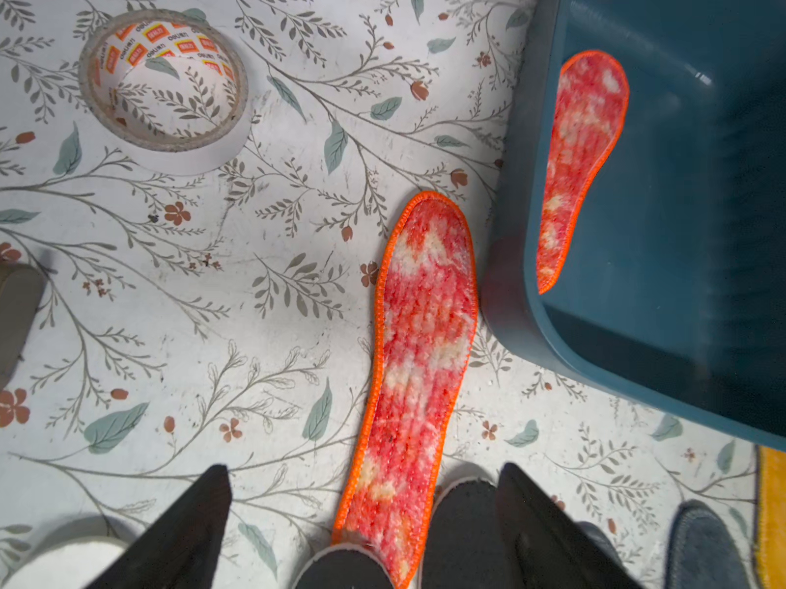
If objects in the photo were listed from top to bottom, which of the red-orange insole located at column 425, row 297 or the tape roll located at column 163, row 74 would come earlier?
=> the tape roll
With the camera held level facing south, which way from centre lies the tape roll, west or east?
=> east
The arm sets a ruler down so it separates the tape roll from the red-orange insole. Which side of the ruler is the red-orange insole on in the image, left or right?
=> right
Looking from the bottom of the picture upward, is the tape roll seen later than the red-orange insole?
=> yes
